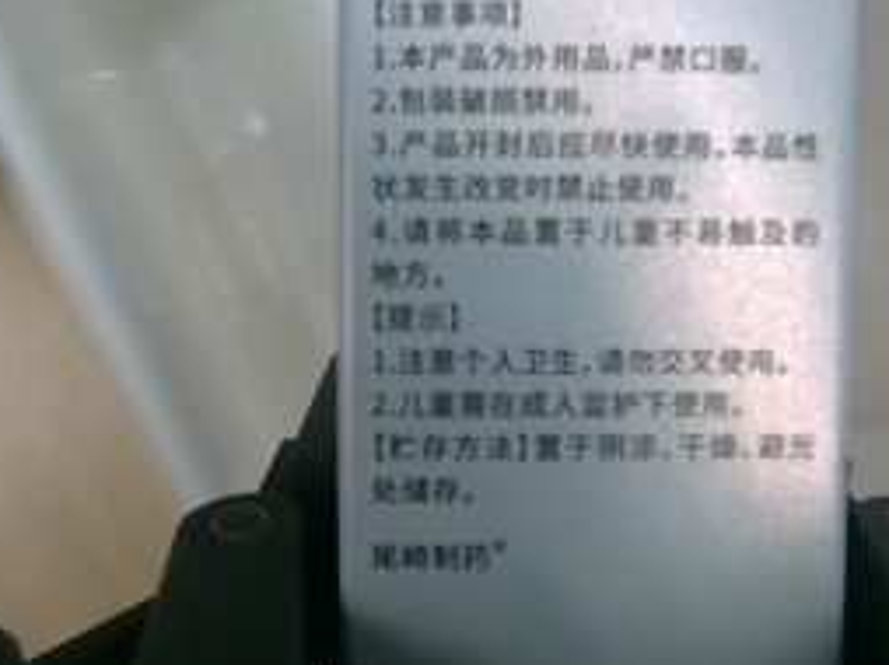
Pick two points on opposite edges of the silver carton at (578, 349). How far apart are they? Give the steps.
True span ≈ 4.3 cm
Edges: (337, 349), (845, 349)
Apparent span = 845 − 337 = 508 px
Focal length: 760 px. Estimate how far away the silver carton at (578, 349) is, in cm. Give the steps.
Depth = focal length × true span / apparent span = 760 × 4.3 / 508 = 6.4 cm
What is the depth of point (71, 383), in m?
0.259
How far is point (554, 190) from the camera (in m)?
0.063
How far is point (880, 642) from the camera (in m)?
0.064
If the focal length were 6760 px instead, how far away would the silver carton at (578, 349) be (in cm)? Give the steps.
Depth = focal length × true span / apparent span = 6760 × 4.3 / 508 = 57.2 cm
